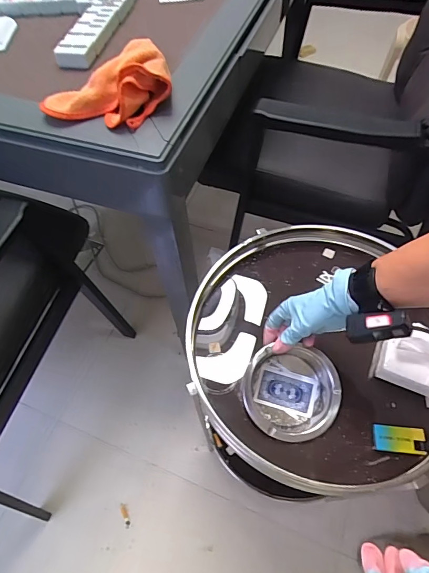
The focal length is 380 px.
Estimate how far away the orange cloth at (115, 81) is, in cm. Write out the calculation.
Endpoints: (47, 115), (154, 43)
Real size ≈ 17.9 cm
Apparent size = √((154 − 47)² + (115 − 43)²) = 129 px
Depth = focal length × real size ÷ apparent size = 380 × 17.9 ÷ 129 = 52.7 cm
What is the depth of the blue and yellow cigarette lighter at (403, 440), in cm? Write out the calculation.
Endpoints: (373, 437), (426, 442)
Real size ≈ 7.7 cm
Apparent size = √((426 − 373)² + (442 − 437)²) = 53 px
Depth = focal length × real size ÷ apparent size = 380 × 7.7 ÷ 53 = 55.2 cm
